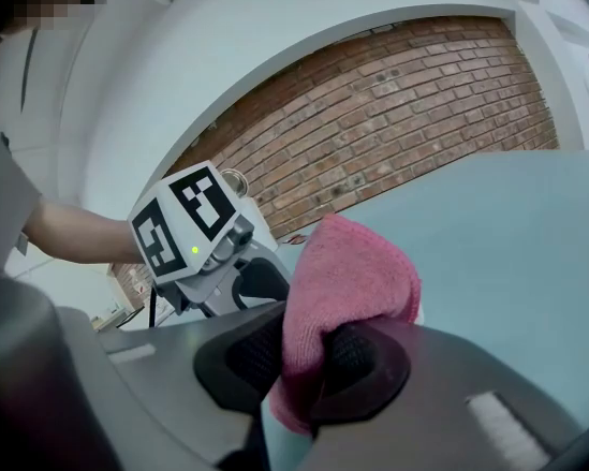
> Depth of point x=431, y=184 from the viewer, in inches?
Close to 14.9 inches.
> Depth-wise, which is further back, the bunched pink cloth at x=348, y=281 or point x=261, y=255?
point x=261, y=255
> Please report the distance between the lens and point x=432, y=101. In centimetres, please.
It's roughly 38.4 centimetres from the lens.
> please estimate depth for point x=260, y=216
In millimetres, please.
It's 578 millimetres away.
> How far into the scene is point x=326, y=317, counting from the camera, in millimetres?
76 millimetres from the camera.
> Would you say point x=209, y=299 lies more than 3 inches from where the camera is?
yes
